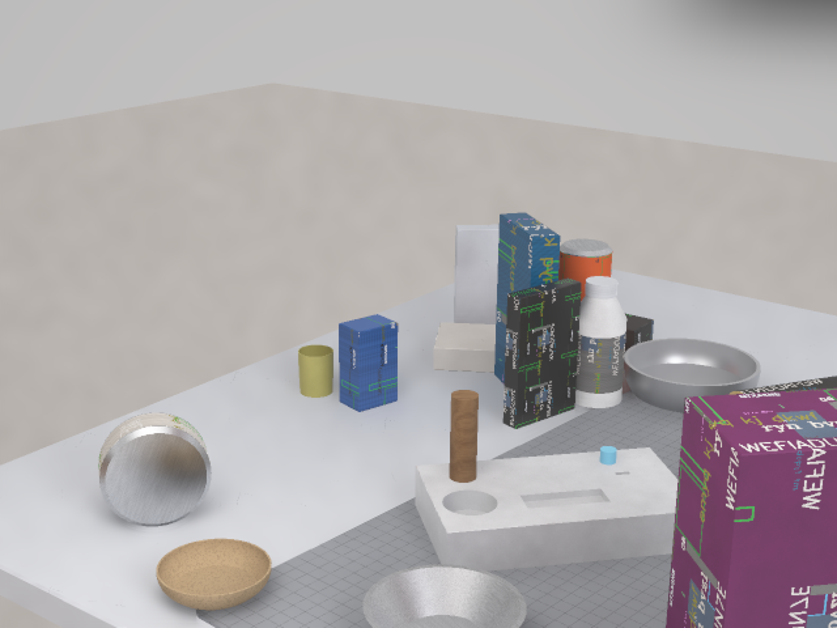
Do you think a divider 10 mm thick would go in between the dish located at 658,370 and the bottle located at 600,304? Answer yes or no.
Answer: no
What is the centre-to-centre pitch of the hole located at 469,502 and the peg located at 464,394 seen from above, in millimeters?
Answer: 44
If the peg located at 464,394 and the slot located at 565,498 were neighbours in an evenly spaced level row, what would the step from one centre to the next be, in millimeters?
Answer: 84
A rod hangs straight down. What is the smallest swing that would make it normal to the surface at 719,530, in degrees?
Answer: 90
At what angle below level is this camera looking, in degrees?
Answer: 19
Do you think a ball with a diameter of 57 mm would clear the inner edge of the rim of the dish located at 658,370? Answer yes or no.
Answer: yes
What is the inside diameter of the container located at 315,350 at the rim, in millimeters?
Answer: 33
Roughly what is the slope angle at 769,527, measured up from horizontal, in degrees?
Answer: 90
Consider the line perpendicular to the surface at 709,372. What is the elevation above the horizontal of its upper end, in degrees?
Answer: 88
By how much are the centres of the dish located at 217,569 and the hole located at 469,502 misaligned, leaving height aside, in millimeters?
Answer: 197
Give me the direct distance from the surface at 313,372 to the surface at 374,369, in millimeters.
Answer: 66
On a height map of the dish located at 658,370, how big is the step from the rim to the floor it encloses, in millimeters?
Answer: 24
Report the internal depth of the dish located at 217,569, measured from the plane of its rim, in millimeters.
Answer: 16
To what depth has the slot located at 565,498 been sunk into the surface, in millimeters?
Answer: 6
